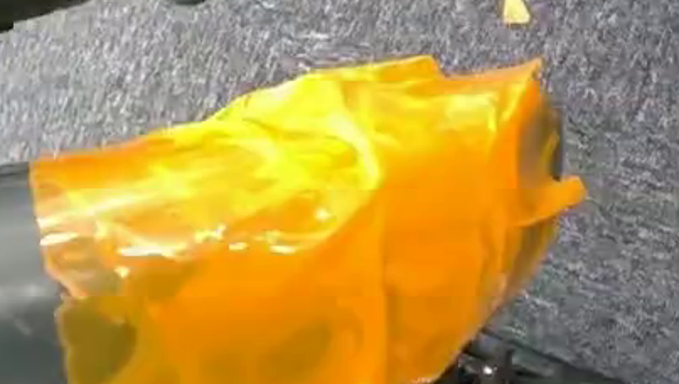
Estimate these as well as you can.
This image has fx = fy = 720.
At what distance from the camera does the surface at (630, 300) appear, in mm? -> 595
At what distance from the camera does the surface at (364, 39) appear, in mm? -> 717
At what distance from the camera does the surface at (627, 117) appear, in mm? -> 597
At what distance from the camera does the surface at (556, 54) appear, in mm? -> 626
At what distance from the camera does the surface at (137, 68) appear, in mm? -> 860
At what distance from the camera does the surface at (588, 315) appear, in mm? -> 611
